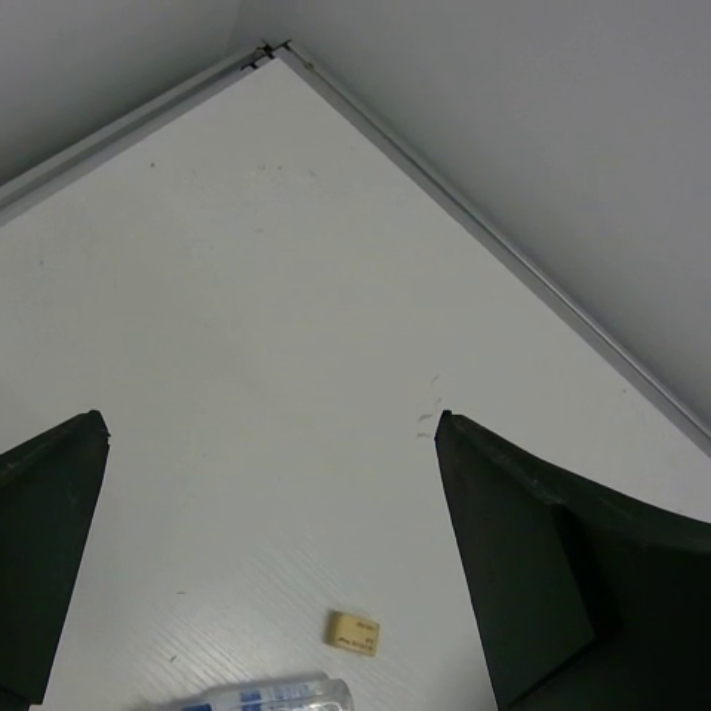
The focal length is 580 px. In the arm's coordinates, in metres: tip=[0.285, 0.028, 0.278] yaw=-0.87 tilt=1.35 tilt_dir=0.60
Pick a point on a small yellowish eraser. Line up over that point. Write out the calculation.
Small yellowish eraser: pixel (351, 633)
Going straight down, the gripper lands at: (118, 557)
Error right in the picture ≈ 0.158 m
Error up in the picture ≈ -0.045 m
Picture right, in the arm's axes = (cos(yaw), sin(yaw)) = (cos(-0.87), sin(-0.87)) = (0.645, -0.764)
Picture up, in the arm's axes = (-sin(yaw), cos(yaw)) = (0.764, 0.645)
Move = error right × picture right + error up × picture up = 0.158 × (0.645, -0.764) + (-0.045) × (0.764, 0.645) = (0.068, -0.150) m
Goal = tip + move = (0.285, 0.028) + (0.068, -0.150) = (0.353, -0.122) m
Distance to move = √(0.068² + (-0.150)²) = 0.165 m
Lined up before moving (within 0.02 m)? 0.165 ≥ 0.02, so no
